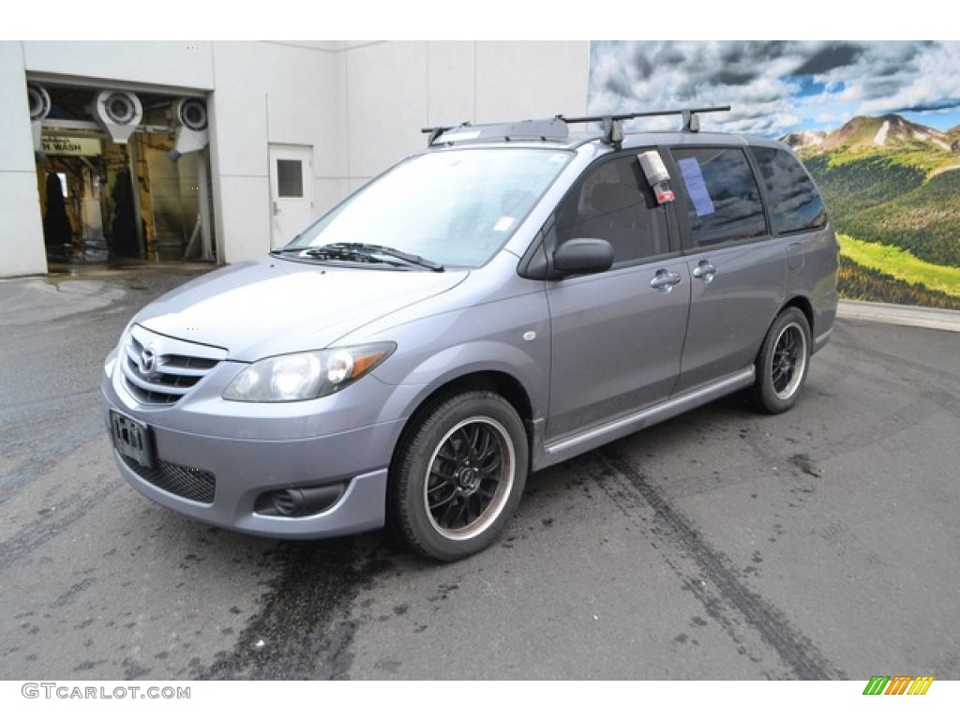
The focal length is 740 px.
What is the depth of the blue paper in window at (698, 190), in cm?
446.9
